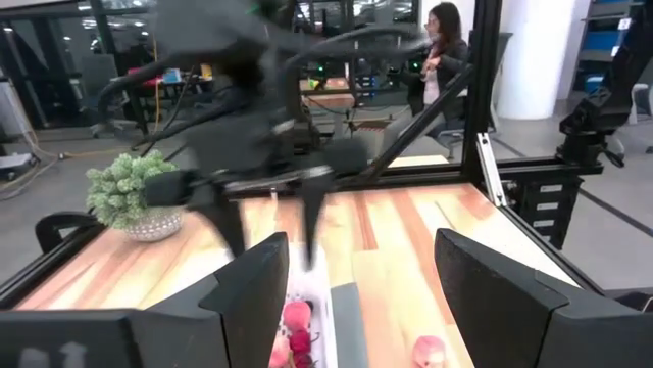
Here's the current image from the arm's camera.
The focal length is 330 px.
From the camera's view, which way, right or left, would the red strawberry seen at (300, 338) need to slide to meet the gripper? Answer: Right.
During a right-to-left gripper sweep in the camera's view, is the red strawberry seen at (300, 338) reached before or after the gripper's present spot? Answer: After.
